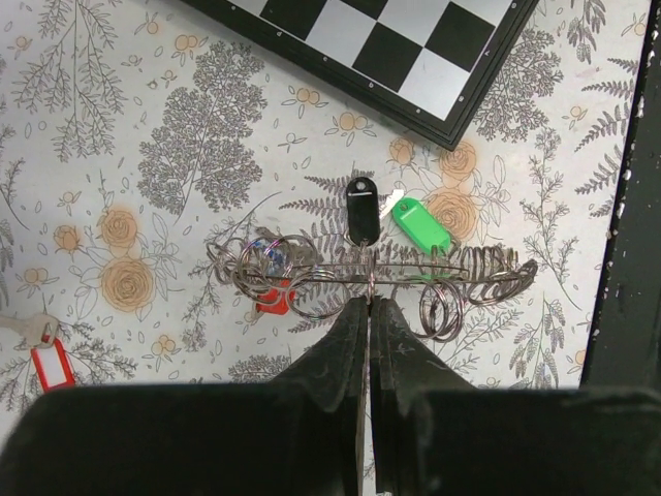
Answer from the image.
<question>Holding the gripper still, which way must the red-tagged key at pixel (278,304) be shifted, right or left as the camera sees it, to end up at the gripper? Return JSON.</question>
<answer>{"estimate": "right"}</answer>
<question>If every pixel's x is replaced by the image width minus x, which side of the red-tagged key at pixel (278,304) does the green tag at pixel (423,229) land on, right or left? Return JSON.</question>
<answer>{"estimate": "left"}</answer>
<question>If a detector's box for the red tag at pixel (50,357) landed squarely on the green tag at pixel (423,229), is the box displaced to the left or right of where it belongs? Return JSON.</question>
<answer>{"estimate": "right"}</answer>
<question>Reading the picture as a north-up map, is the red-tagged key at pixel (278,304) further south than the black tag at pixel (363,200)? Return JSON.</question>
<answer>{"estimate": "yes"}</answer>
